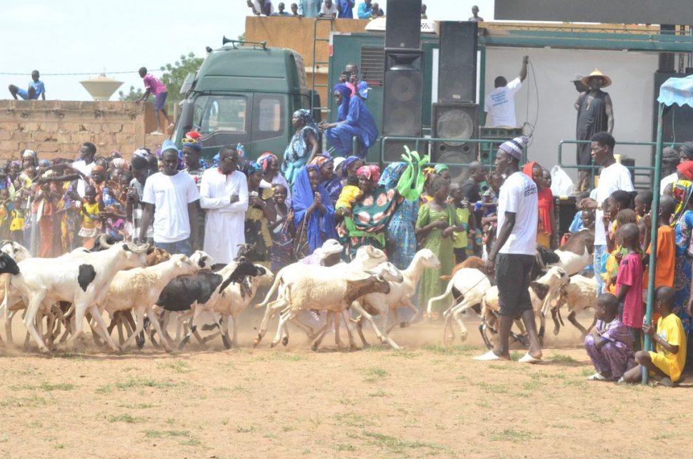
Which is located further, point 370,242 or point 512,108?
point 512,108

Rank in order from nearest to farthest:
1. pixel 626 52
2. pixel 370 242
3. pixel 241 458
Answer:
1. pixel 241 458
2. pixel 370 242
3. pixel 626 52

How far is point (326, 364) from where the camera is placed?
965cm

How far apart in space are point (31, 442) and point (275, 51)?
10.6 meters

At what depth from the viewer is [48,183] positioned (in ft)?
49.0

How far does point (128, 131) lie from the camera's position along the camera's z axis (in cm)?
2496

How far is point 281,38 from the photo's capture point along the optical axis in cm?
2527

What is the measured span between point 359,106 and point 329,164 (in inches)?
114

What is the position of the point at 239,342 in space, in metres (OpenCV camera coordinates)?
(-1.10, 1.17, 11.33)

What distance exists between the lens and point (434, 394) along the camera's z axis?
8.31m

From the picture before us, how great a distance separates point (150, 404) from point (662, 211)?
170 inches

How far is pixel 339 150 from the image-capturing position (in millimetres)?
15377

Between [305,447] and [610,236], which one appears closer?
[305,447]

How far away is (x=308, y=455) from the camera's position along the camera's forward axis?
6.41 meters

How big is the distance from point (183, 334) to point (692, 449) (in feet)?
20.3

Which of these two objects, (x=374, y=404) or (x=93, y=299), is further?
(x=93, y=299)

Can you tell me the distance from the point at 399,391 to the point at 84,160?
884 centimetres

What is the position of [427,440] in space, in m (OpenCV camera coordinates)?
(0.51, 1.32, 6.87)

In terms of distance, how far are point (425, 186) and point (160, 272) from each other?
389cm

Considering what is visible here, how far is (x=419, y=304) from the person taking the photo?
41.4 feet

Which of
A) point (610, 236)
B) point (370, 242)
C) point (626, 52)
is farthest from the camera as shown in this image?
point (626, 52)

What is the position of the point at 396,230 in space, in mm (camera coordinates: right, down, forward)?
(557, 12, 12320)

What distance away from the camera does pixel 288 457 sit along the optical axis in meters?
6.36
